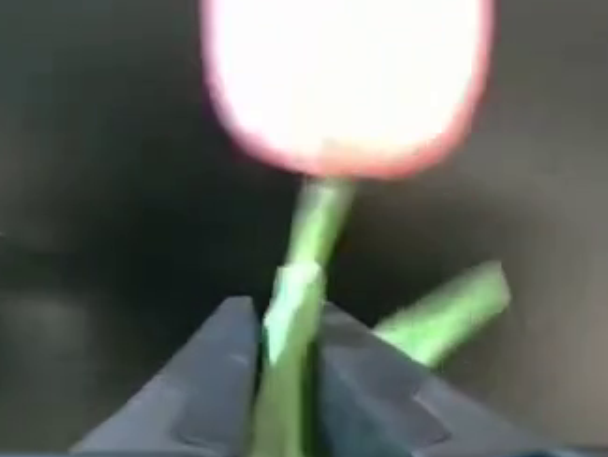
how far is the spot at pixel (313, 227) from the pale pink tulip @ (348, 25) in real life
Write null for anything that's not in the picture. Close to 3.7 cm.
